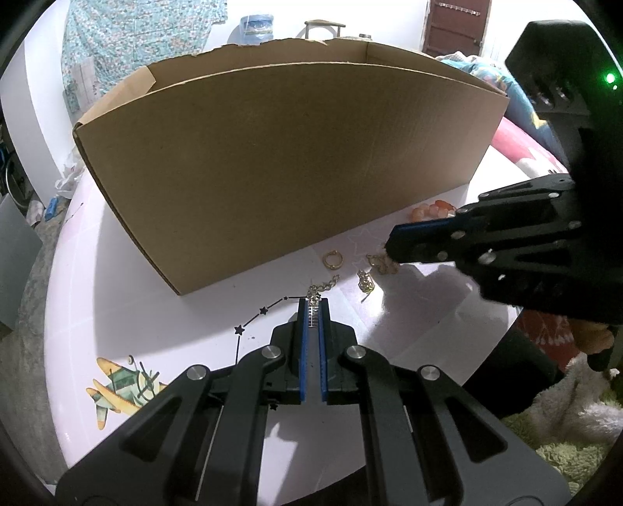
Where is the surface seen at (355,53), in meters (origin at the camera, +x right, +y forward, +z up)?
(0.060, 0.251, 0.275)

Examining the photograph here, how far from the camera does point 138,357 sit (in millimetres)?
102

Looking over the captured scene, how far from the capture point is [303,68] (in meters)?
0.06

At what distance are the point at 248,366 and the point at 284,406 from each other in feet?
0.16

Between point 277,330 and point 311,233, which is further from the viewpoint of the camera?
point 311,233

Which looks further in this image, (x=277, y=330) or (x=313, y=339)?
(x=313, y=339)

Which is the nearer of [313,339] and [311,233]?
[313,339]

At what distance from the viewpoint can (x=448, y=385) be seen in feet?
0.19

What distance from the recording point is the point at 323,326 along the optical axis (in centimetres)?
9.8

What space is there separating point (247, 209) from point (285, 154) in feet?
0.10

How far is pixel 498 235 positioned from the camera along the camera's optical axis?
0.08 m

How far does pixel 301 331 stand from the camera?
0.09m

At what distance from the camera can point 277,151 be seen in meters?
0.09

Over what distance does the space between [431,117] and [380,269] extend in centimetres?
10.1

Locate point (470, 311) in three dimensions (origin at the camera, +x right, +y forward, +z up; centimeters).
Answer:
(10.8, 13.4, -4.4)

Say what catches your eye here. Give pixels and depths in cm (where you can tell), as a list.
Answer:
- airplane sticker (121, 385)
- white table (117, 273): 13.3 cm
- small gold earring (365, 280): 14.5 cm
- cardboard box (292, 156): 9.4 cm
- black star necklace (265, 310)
- gold chain (325, 286)

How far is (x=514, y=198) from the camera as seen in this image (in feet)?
0.33

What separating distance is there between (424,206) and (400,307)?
94 mm
